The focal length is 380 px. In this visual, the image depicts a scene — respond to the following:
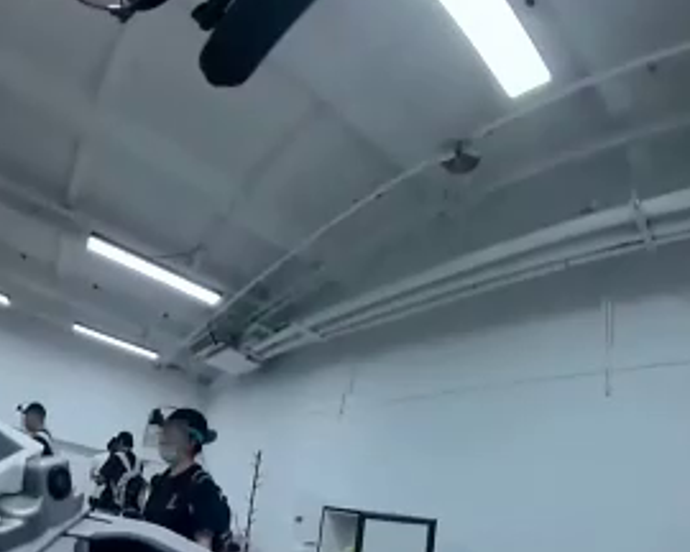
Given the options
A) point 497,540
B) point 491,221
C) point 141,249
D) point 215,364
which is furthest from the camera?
point 215,364

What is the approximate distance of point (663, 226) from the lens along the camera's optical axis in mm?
1595

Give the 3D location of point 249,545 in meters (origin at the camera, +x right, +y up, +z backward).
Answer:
(-1.315, -2.908, -3.867)

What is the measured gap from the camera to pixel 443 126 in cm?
283.7

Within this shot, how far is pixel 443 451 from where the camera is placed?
2441 mm

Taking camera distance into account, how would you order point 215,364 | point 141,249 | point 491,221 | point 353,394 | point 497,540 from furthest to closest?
point 215,364 > point 141,249 > point 353,394 > point 491,221 > point 497,540

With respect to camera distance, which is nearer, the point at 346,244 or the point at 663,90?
the point at 663,90

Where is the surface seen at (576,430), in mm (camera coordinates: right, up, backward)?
(1272, -813, -1768)

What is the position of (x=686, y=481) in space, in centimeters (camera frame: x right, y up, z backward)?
(157.4, -87.4, -114.8)

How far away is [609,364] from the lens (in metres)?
1.83

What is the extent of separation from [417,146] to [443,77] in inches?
22.50

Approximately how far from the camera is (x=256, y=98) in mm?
3179

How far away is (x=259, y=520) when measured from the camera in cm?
392.7

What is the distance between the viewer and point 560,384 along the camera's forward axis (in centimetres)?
200.8

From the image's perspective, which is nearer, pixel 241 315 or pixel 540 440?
pixel 540 440

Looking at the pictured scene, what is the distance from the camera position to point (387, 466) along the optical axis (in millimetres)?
2785

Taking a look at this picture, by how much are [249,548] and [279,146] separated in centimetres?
407.6

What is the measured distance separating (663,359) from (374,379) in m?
2.44

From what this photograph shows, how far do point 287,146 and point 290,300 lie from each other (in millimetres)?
1710

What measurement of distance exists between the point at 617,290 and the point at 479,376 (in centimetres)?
112.2

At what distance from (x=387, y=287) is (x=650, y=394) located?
75.84 inches

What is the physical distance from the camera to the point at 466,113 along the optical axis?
2710 mm

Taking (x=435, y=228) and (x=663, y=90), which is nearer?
(x=663, y=90)
